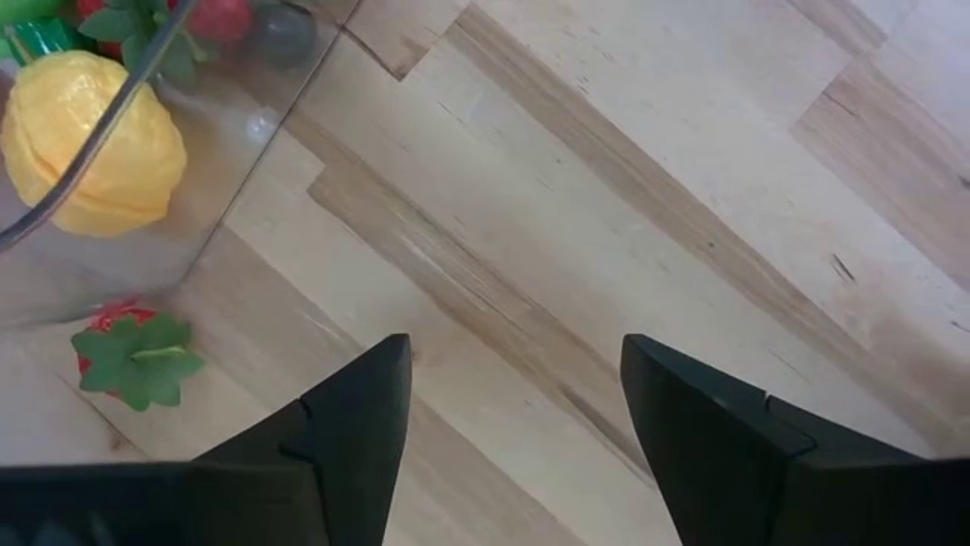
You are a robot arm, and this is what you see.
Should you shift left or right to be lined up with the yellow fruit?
left

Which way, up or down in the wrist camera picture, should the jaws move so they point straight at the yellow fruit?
up

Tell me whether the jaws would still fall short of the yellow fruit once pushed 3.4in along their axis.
no

